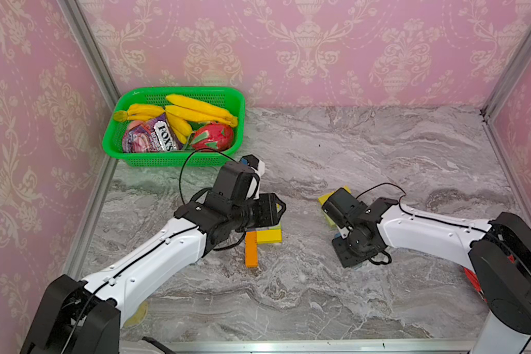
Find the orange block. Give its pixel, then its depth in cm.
(252, 255), 92.3 cm
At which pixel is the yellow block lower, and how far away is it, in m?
(267, 236), 0.945 m
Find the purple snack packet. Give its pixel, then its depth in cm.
(155, 134), 107.1 cm
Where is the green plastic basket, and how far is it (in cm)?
(232, 100), 114.7 cm
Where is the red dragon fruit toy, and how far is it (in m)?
(215, 137), 1.058 m
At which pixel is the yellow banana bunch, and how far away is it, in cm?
(179, 111), 110.4 cm
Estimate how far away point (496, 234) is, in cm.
51.9
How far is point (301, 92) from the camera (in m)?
1.20
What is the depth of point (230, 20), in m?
1.01
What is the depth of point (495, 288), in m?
0.48
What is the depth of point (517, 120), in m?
1.13
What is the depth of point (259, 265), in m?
0.91
